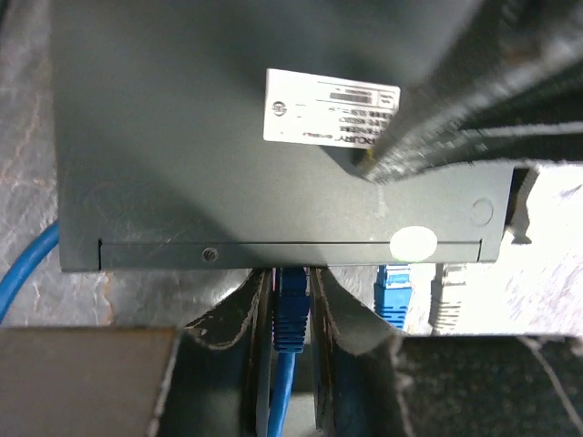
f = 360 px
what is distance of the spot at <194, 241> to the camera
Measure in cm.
11.4 centimeters
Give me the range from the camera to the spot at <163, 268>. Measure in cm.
11.3 centimeters
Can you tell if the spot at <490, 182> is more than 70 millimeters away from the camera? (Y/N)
Y
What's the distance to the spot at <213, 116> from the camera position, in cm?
11.0 centimeters
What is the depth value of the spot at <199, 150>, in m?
0.111 meters
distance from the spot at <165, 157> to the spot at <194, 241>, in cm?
2.8 centimeters
